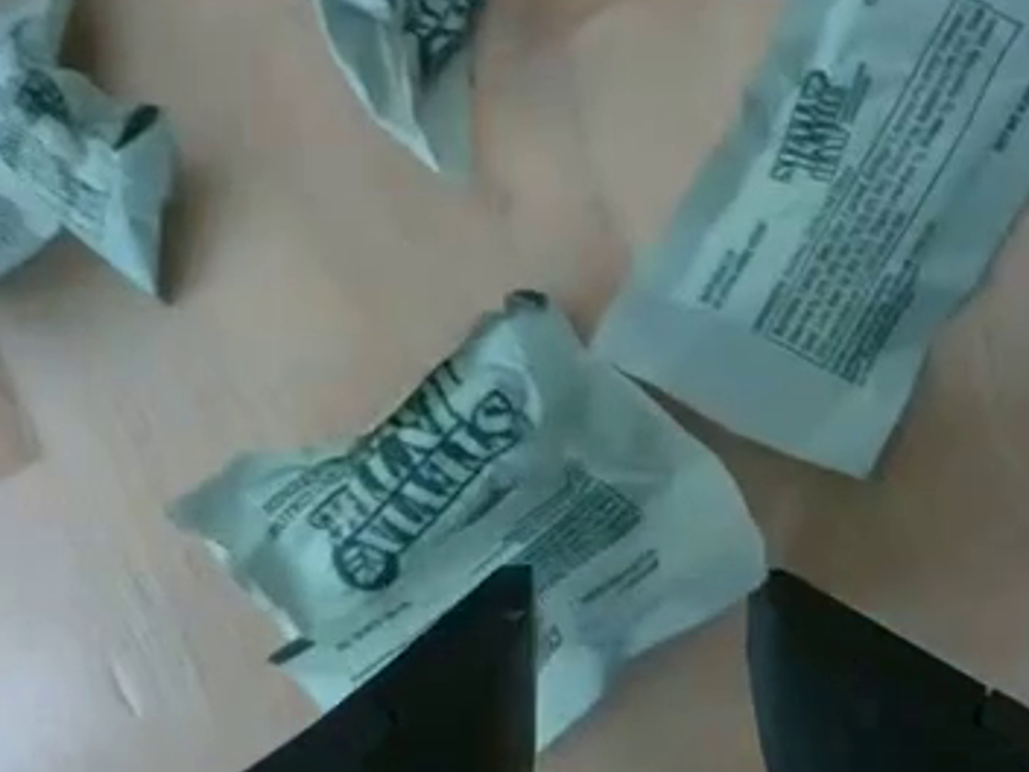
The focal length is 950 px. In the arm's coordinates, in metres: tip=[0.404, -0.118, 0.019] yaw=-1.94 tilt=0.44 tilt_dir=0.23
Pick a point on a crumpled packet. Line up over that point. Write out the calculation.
Crumpled packet: at (463, 495)
Where the gripper would land: (648, 606)
Gap right in the image ≈ -0.021 m
Gap up in the image ≈ 0.013 m
Image right, in the arm's axes = (cos(yaw), sin(yaw)) = (cos(-1.94), sin(-1.94)) = (-0.361, -0.933)
Image up, in the arm's axes = (-sin(yaw), cos(yaw)) = (0.933, -0.361)
Move = gap right × image right + gap up × image up = -0.021 × (-0.361, -0.933) + 0.013 × (0.933, -0.361) = (0.020, 0.015) m
Goal = tip + move = (0.404, -0.118) + (0.020, 0.015) = (0.424, -0.103) m
Distance to move = √(0.020² + 0.015²) = 0.025 m
Lined up to begin with (within 0.02 m)? 0.025 ≥ 0.02, so no
